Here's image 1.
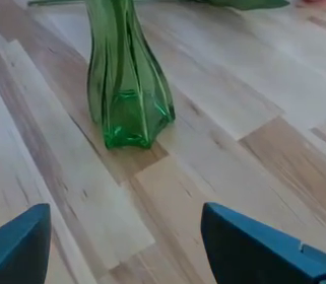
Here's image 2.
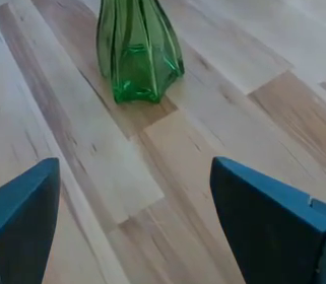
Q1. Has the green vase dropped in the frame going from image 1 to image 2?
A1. no

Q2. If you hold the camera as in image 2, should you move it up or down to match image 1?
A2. up

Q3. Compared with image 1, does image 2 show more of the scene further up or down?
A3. down

